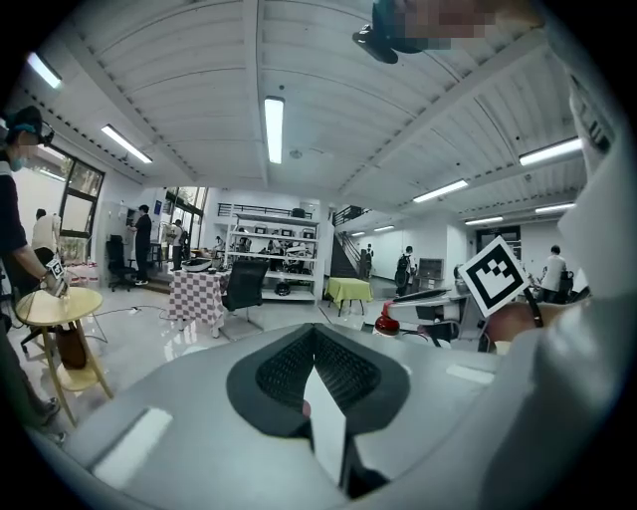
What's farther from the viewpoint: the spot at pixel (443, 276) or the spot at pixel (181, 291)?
The spot at pixel (443, 276)

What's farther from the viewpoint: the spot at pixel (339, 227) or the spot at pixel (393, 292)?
The spot at pixel (339, 227)

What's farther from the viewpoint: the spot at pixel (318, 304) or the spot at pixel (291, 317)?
The spot at pixel (318, 304)

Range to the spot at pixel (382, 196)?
13 feet

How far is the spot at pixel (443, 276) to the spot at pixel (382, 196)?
10 feet

